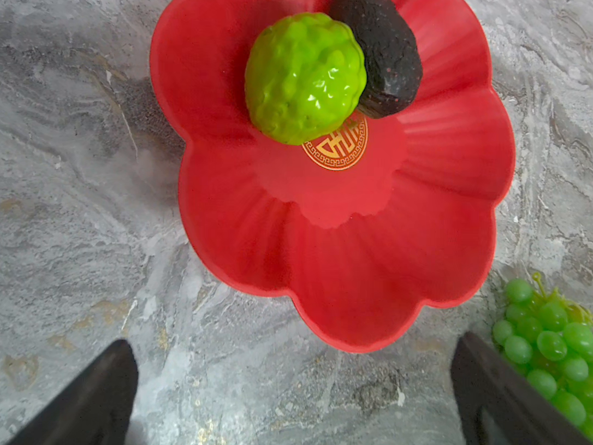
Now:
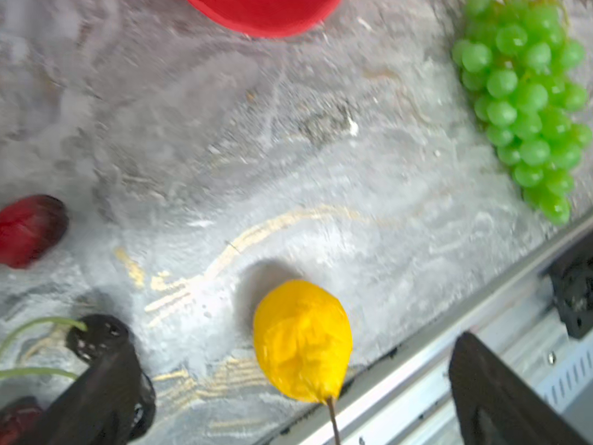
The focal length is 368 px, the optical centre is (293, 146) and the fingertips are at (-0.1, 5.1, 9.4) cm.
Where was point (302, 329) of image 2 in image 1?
out of view
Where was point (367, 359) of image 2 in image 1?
out of view
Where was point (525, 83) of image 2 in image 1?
[563, 390]
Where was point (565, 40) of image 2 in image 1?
out of view
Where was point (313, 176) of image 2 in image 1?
out of view
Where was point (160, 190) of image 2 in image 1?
out of view
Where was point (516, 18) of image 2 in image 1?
[556, 324]
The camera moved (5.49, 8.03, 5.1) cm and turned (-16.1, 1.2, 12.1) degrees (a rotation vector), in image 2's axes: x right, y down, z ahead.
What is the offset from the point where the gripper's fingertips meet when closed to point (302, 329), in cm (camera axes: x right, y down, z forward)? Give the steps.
Match in image 1: out of view, so can't triangulate
Depth: about 17.6 cm
Right of the camera: about 0.5 cm
Down from the camera: about 8.1 cm
Offset = (right, down, depth) - fingertips = (0.5, 8.1, 17.6) - (-0.1, 5.1, 9.4) = (0.6, 3.0, 8.2) cm
Between the fingers? no
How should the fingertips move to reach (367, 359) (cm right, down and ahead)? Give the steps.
Match in image 1: out of view, so can't triangulate
Depth: about 24.4 cm
Right of the camera: about 4.9 cm
Down from the camera: about 13.2 cm
Offset = (right, down, depth) - fingertips = (4.9, 13.2, 24.4) - (-0.1, 5.1, 9.4) = (5.0, 8.1, 15.0) cm
Between the fingers? no
